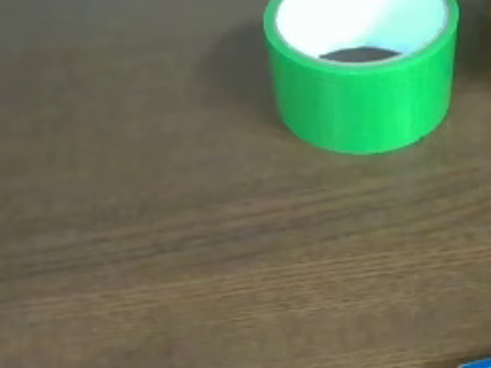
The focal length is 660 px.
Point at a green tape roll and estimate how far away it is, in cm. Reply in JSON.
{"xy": [363, 5], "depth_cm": 34.3}
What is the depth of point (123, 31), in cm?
40.4
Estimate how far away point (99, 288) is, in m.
0.27
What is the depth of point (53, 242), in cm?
29.3
